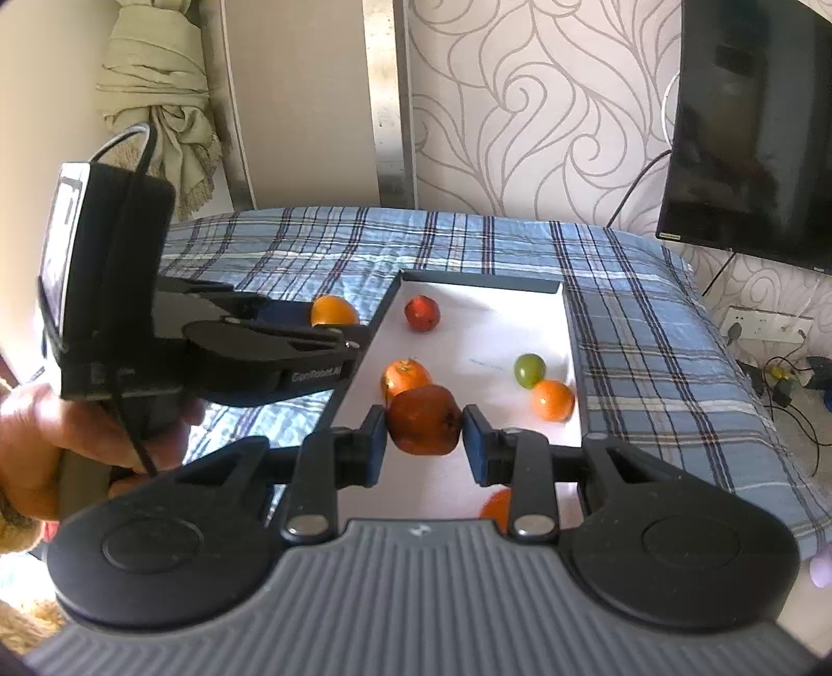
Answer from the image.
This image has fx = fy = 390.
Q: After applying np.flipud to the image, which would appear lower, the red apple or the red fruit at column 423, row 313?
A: The red fruit
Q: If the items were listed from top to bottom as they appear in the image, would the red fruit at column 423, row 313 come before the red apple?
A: Yes
